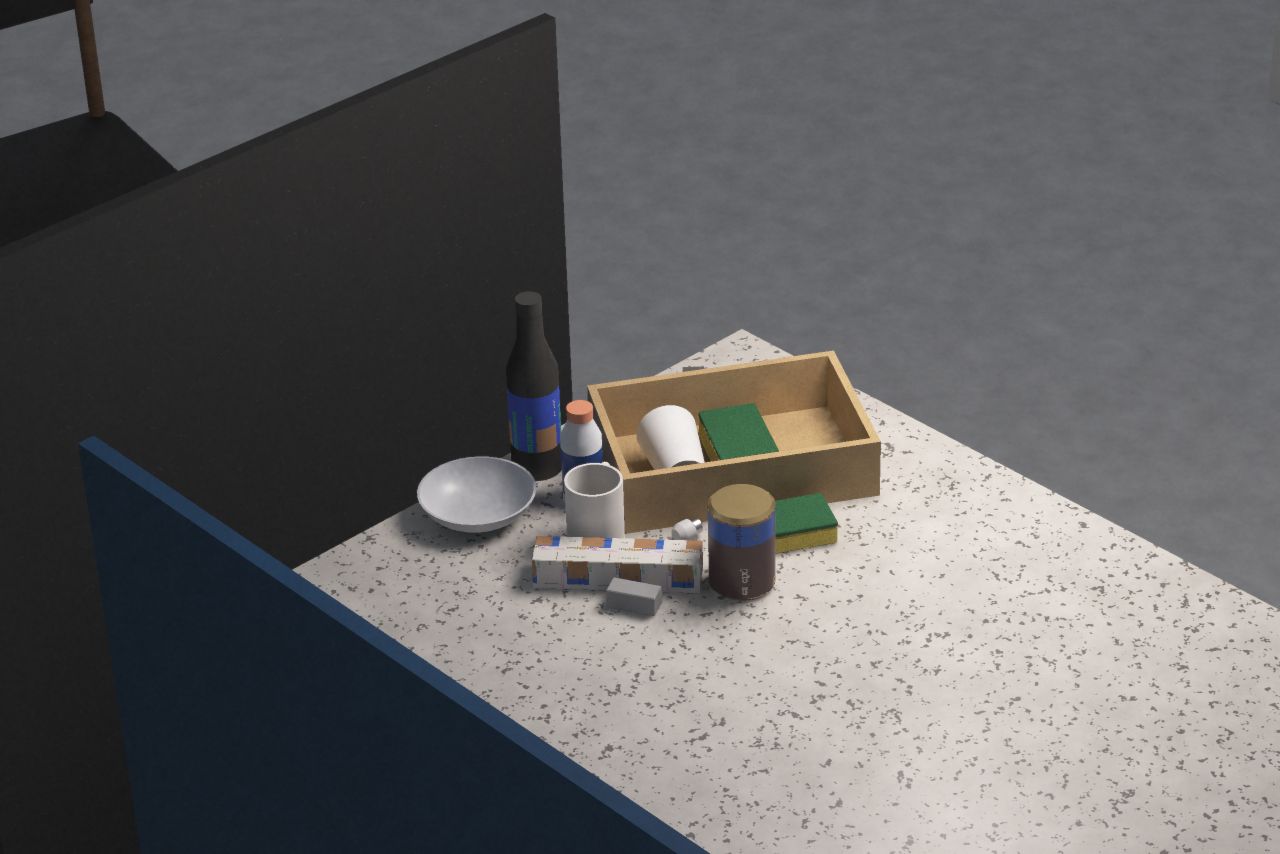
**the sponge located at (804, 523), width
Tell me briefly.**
Close to 0.2 feet.

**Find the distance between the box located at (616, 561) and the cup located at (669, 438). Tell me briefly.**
They're about 0.7 feet apart.

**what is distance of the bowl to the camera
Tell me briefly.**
11.6 feet or so.

